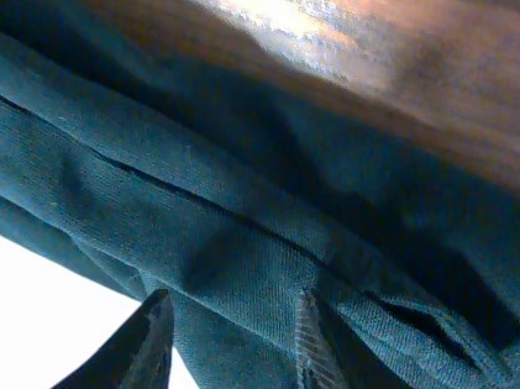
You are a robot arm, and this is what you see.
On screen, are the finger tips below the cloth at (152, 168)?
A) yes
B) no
A
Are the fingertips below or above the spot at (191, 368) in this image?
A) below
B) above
B
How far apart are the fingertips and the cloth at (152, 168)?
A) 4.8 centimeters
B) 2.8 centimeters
A
